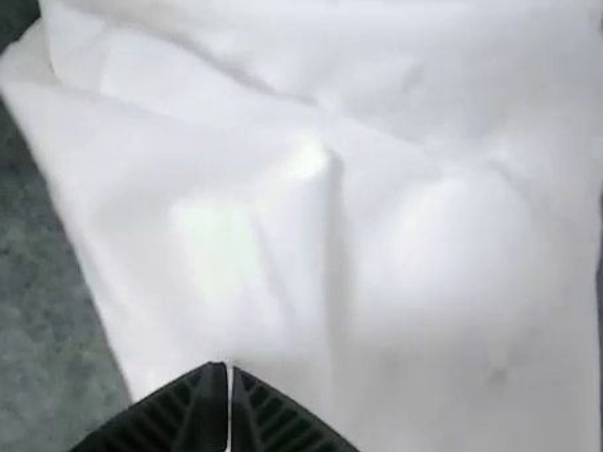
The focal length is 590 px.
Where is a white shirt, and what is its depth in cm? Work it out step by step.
Position in the image: (387, 231)
Opposite edges: (89, 284), (595, 284)
Apparent size = 595 - 89 = 506 px
True size: about 12.5 cm
Depth = focal length * true size / apparent size = 590 * 12.5 / 506 = 14.6 cm
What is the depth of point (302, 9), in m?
0.122
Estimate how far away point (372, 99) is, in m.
0.125
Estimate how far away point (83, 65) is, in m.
0.123
